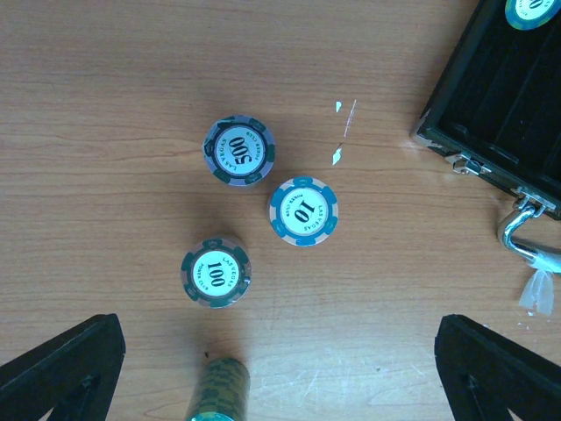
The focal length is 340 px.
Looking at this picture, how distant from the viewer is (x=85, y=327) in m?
0.081

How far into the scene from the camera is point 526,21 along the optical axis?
0.256 metres

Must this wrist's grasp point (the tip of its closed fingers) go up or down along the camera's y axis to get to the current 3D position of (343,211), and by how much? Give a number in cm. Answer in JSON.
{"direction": "up", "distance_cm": 3.5}

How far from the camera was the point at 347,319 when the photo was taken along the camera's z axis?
0.270m

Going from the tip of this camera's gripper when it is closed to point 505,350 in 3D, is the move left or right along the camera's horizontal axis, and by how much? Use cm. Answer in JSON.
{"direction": "right", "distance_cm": 4.6}

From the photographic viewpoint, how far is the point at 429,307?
0.902 ft

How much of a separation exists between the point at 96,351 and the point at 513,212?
0.289m

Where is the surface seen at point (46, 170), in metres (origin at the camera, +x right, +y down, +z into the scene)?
(-0.169, -0.031, 0.249)

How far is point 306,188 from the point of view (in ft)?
0.641

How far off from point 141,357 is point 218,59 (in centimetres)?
23.3

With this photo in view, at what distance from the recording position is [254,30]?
258mm

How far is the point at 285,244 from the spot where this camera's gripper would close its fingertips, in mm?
170

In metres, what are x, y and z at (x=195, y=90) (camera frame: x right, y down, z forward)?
(-0.062, -0.091, 0.256)

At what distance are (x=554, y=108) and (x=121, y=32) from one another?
33.0 cm

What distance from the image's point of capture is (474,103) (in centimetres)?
25.4

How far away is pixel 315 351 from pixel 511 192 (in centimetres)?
20.1

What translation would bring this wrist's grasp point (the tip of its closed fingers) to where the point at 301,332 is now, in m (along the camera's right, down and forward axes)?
(0.019, 0.060, 0.172)

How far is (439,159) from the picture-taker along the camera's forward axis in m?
0.272

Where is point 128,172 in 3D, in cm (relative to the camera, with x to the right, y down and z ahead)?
(-11.1, -3.0, 25.4)

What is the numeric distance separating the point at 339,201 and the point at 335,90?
8.5 centimetres

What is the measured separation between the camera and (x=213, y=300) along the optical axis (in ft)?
0.633

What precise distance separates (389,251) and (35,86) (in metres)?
0.293
